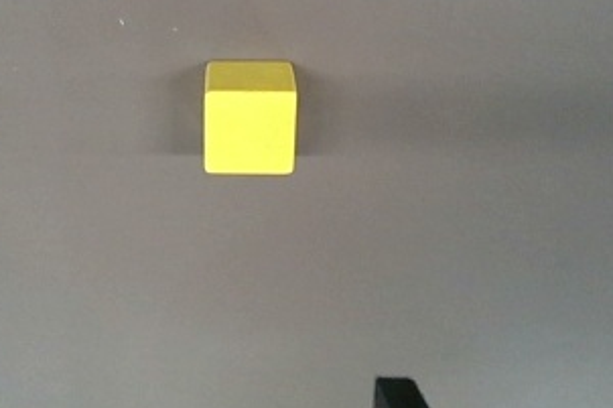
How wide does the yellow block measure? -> 4.7 centimetres
